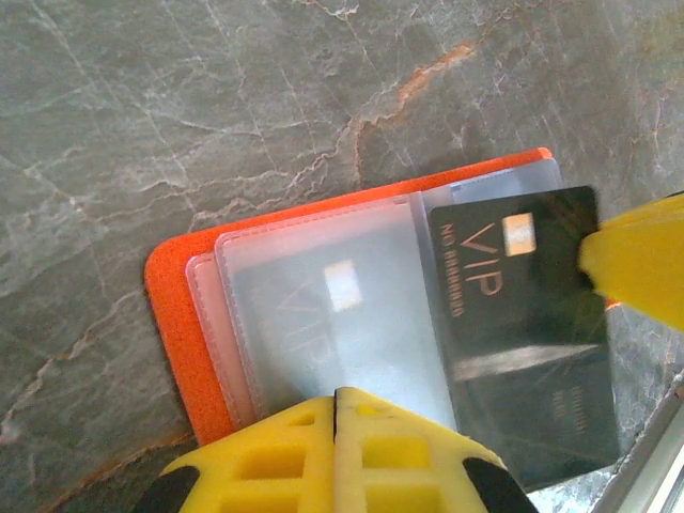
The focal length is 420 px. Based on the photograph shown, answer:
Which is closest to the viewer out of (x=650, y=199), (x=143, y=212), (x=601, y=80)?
(x=143, y=212)

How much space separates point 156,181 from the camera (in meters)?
0.085

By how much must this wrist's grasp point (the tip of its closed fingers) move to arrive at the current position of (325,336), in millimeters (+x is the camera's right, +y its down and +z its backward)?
(-4, -17, -3)

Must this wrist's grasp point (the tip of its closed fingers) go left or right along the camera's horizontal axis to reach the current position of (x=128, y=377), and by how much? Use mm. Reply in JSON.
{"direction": "left", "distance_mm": 40}

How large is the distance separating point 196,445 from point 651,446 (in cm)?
23.3

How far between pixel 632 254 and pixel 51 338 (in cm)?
13.3

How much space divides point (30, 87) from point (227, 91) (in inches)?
1.48

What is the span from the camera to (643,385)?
217 mm

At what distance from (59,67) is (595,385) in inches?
6.03

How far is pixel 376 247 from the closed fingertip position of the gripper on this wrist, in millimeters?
40

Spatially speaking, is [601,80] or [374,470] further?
[601,80]

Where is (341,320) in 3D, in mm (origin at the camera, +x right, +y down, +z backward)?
(1, 15, -99)

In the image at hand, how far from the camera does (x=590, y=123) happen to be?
217 millimetres

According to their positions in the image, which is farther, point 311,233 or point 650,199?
point 650,199

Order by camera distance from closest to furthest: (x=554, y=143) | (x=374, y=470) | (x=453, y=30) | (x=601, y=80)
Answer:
1. (x=374, y=470)
2. (x=453, y=30)
3. (x=554, y=143)
4. (x=601, y=80)

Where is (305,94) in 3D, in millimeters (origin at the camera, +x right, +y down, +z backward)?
(-8, -43, -110)

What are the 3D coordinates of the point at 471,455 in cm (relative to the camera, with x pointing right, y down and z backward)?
(2.0, 3.0, -6.3)

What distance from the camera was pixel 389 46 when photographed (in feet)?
0.431

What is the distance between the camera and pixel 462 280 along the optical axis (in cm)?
11.3

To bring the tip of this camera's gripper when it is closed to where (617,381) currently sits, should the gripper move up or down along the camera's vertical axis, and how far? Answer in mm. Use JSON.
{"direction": "down", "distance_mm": 24}

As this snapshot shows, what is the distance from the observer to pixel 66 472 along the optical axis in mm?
70

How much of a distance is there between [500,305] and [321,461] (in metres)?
0.072

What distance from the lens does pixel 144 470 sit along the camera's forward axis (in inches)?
3.05

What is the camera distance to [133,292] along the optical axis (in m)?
0.080

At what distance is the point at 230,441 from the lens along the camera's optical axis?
0.069 meters

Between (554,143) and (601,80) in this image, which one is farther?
(601,80)

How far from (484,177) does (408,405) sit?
72mm
